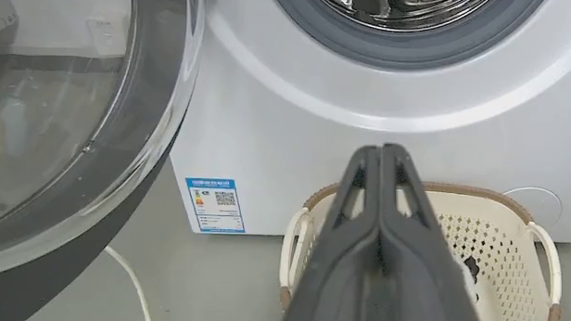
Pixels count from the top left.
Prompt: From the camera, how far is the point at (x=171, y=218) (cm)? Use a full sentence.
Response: The distance from the camera to the point at (x=171, y=218) is 82.7 centimeters.

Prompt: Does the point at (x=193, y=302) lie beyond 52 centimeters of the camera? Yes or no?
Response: yes

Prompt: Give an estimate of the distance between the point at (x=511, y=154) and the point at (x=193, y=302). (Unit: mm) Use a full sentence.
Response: distance from the point at (x=511, y=154) to the point at (x=193, y=302) is roughly 482 millimeters

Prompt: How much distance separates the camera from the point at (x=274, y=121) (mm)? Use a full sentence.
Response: The distance from the camera to the point at (x=274, y=121) is 588 millimeters.

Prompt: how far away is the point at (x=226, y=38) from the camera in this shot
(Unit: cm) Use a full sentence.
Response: The point at (x=226, y=38) lies at roughly 53.9 centimeters from the camera.

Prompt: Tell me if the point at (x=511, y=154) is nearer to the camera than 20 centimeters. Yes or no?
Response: no

